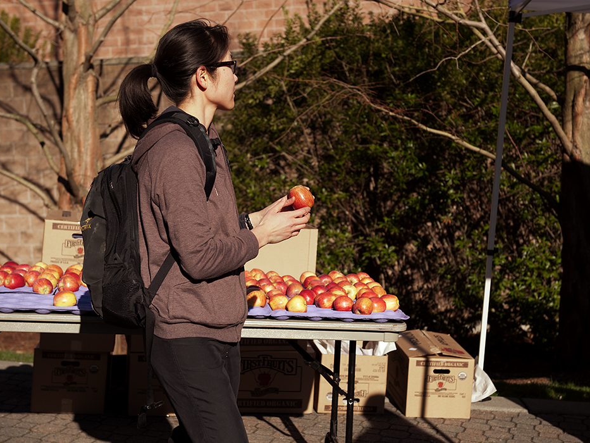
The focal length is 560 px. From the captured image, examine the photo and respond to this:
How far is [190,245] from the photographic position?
66.9 inches

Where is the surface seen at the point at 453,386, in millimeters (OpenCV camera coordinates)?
(1168, 1222, 4139)

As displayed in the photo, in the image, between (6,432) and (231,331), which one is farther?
(6,432)

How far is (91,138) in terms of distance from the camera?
587cm

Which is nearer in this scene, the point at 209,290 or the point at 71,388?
the point at 209,290

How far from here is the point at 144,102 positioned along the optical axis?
2.06 metres

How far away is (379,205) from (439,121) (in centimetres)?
141

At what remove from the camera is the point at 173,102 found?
78.2 inches

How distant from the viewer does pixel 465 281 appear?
6224mm

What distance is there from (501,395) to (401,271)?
2182mm

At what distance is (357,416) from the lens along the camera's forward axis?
4.17m

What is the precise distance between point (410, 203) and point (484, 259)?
96 centimetres

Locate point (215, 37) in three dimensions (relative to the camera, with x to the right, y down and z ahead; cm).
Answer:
(-27, -63, 193)

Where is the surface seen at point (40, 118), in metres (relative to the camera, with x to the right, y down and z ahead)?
(-3.27, -1.33, 7.25)

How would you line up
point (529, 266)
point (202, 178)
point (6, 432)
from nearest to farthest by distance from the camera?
1. point (202, 178)
2. point (6, 432)
3. point (529, 266)

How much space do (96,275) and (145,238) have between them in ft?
1.15

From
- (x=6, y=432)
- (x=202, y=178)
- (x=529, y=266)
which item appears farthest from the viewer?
(x=529, y=266)

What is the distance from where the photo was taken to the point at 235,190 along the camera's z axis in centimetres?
635

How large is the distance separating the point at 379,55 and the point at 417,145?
3.63 feet

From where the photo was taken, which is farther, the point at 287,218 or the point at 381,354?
the point at 381,354

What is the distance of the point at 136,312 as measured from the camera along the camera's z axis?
183 cm

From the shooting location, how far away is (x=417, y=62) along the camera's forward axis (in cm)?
605

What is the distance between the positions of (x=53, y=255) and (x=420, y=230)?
13.1 feet
